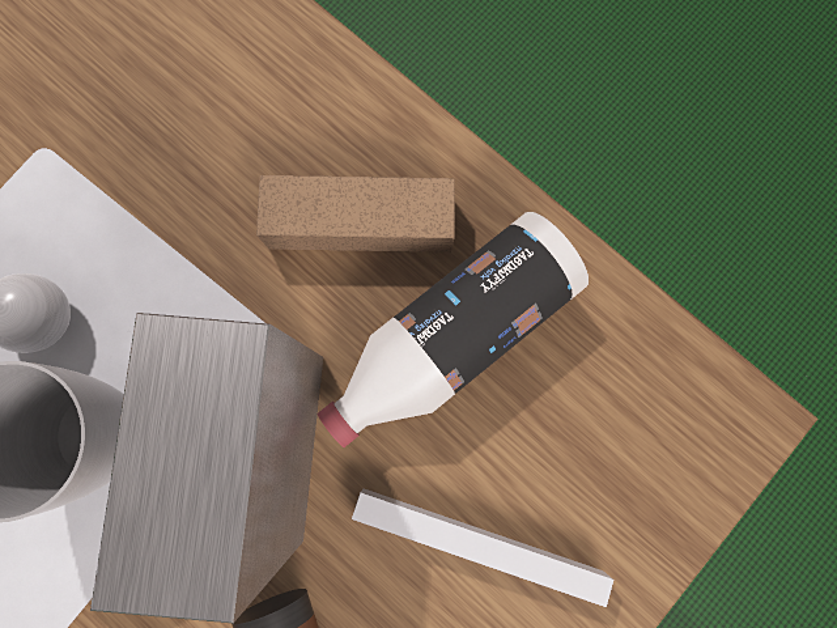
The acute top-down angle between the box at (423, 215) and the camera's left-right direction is 1 degree.
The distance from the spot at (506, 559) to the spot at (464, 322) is 6.5 inches.
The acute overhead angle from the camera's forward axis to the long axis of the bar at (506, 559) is 74 degrees.
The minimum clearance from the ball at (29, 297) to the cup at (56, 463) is 1.2 inches.
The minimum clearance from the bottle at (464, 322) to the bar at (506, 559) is 1.3 inches.
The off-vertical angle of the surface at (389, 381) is 62 degrees.
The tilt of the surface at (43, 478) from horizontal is 80 degrees.
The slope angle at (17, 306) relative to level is 22 degrees.
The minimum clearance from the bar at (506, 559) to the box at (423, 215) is 7.0 inches.
